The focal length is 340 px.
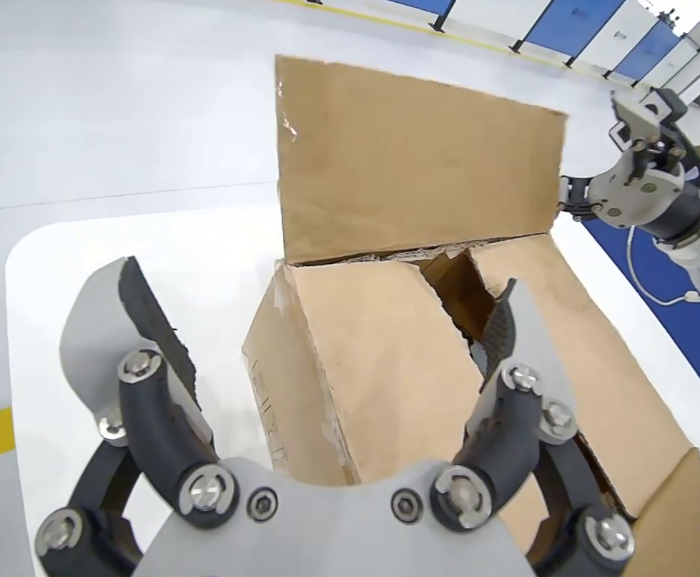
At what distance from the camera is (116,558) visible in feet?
0.20

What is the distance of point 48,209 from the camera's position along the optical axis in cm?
95.6

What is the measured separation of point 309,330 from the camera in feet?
0.65

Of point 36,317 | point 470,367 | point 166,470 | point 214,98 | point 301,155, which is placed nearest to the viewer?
point 166,470

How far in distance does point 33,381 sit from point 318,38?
8.668 feet

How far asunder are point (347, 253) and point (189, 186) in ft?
3.90

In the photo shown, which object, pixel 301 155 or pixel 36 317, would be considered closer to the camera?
pixel 301 155

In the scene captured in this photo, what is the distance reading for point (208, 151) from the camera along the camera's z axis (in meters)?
1.32

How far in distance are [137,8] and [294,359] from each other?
235.4 cm

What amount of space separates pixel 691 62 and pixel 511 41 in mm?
3544

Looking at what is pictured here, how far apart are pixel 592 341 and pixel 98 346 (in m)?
0.36

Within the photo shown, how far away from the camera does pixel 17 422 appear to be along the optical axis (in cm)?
23.5

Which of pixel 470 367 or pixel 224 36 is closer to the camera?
pixel 470 367

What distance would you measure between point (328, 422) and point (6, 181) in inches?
53.39

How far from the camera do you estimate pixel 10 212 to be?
90.4 centimetres

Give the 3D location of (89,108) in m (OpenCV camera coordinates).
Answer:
(-1.009, -0.694, 1.189)

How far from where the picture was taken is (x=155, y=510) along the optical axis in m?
0.25

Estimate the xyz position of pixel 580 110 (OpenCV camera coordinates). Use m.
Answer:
(2.673, -2.055, 3.836)

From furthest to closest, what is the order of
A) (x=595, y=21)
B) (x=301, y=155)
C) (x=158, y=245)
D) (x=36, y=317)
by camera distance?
(x=595, y=21)
(x=158, y=245)
(x=36, y=317)
(x=301, y=155)

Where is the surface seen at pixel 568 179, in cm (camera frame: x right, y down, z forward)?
(23.9, -11.9, 37.0)

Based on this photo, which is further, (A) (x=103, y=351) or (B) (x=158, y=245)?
(B) (x=158, y=245)

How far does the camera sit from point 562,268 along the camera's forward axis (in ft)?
1.14

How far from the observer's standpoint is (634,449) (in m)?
0.26
